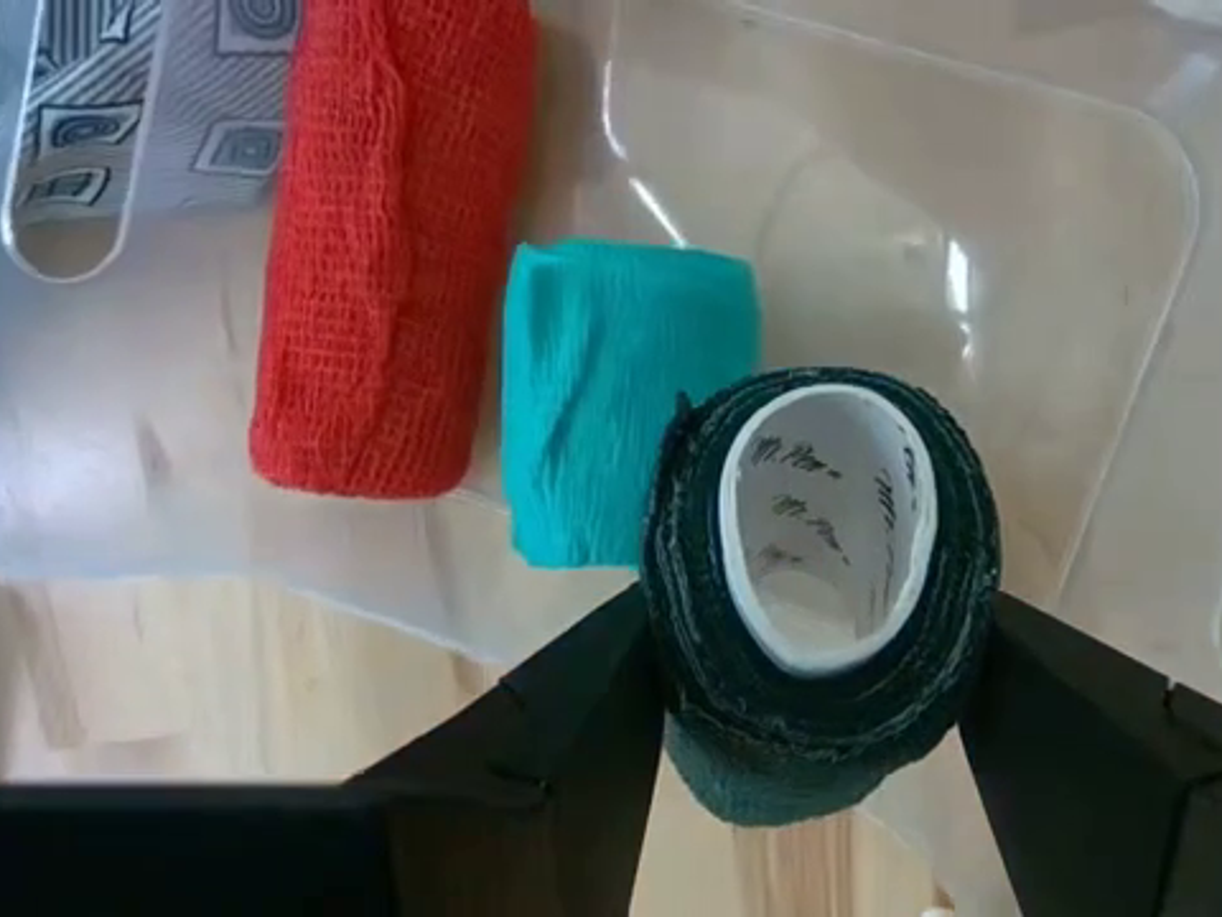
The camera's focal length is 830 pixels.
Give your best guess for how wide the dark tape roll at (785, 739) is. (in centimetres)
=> about 3.8 centimetres
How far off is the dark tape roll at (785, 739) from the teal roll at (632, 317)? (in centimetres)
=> about 7.2 centimetres
